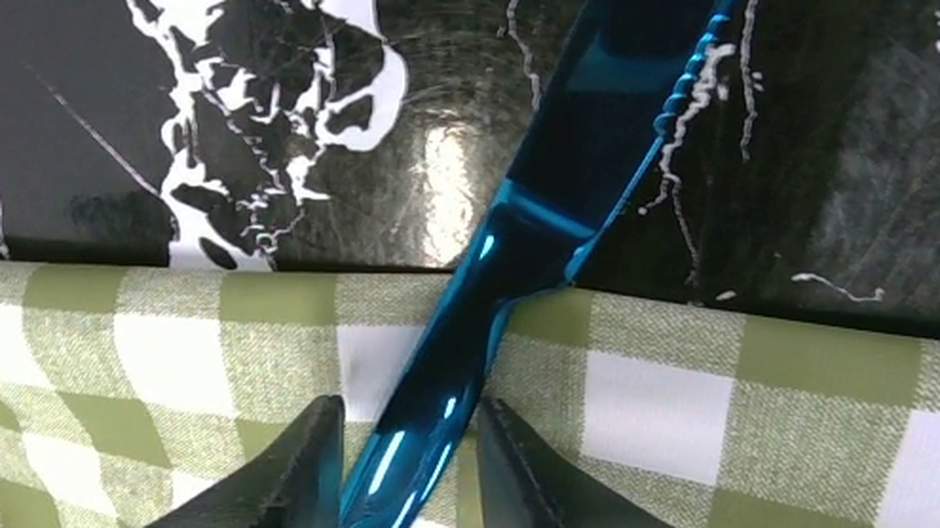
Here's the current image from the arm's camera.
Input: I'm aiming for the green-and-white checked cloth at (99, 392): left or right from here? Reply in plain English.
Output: To center on the green-and-white checked cloth at (99, 392), the arm must translate left.
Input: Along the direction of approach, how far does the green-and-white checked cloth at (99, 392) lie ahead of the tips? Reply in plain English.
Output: The green-and-white checked cloth at (99, 392) lies ahead of the gripper tips, along the gripper axis, by 2 centimeters.
